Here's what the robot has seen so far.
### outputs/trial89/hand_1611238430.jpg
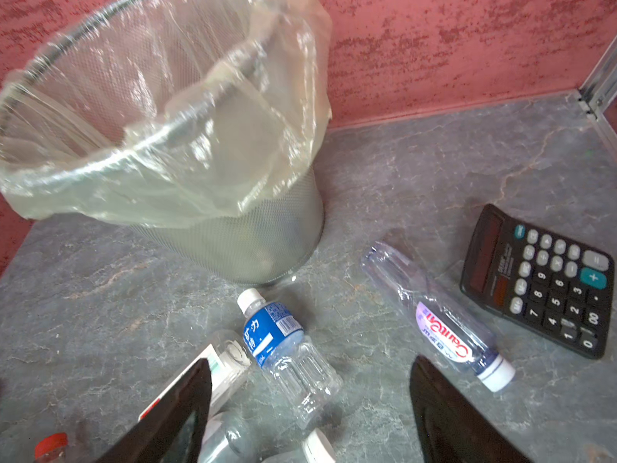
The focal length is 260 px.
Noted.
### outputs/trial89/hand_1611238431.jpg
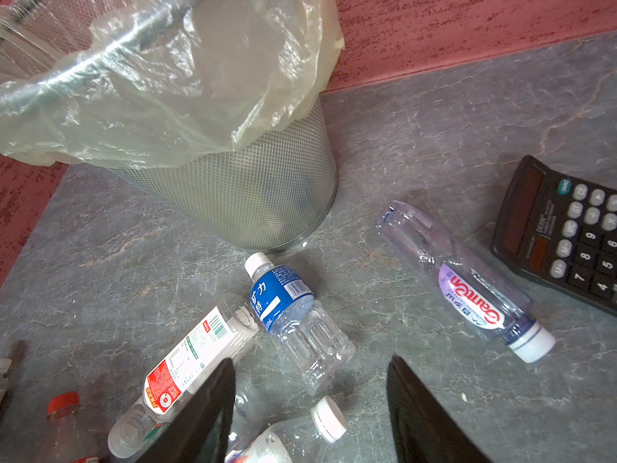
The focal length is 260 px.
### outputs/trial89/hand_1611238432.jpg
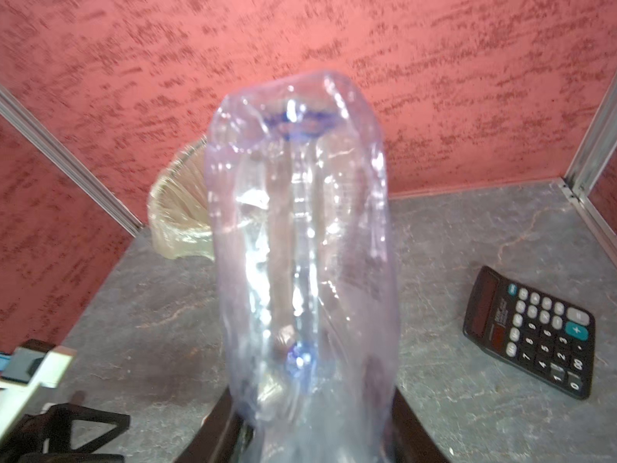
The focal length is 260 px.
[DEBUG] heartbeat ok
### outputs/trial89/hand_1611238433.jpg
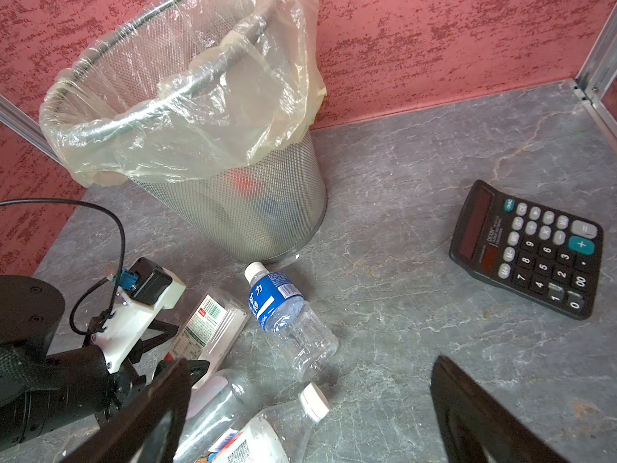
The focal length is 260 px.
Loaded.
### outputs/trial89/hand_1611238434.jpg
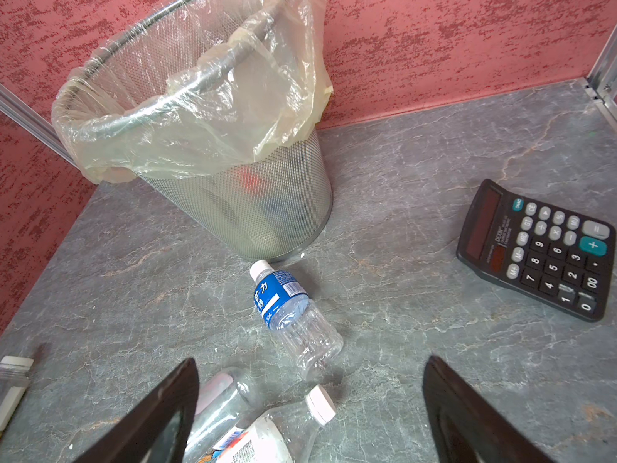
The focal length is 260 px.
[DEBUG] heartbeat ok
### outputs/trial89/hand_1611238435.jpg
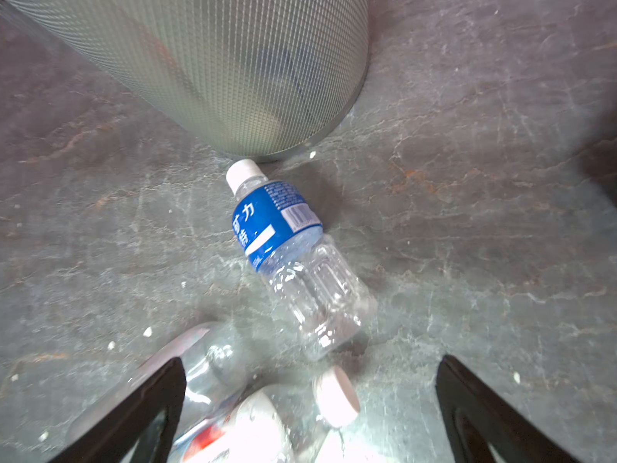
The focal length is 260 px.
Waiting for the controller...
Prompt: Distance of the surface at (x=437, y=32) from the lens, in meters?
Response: Approximately 0.247 metres.

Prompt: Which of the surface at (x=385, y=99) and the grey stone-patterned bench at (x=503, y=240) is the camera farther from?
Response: The surface at (x=385, y=99).

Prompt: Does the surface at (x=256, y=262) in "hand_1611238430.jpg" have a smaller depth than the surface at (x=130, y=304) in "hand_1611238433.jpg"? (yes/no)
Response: No.

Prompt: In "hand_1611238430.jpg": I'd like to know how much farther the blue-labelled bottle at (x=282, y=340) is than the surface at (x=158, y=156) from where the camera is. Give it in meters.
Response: Approximately 0.149 metres.

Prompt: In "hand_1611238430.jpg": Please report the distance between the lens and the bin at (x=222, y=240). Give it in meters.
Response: Approximately 0.260 metres.

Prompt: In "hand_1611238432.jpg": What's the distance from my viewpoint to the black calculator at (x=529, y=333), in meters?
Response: Approximately 0.363 metres.

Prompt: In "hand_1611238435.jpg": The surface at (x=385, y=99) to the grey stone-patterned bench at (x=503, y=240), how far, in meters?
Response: Approximately 0.155 metres.

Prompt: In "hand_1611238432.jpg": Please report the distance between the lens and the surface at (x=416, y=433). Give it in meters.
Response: Approximately 0.063 metres.

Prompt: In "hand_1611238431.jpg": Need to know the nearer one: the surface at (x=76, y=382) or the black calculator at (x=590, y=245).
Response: The black calculator at (x=590, y=245).

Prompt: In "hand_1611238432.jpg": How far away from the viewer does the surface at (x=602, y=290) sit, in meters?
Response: Approximately 0.387 metres.

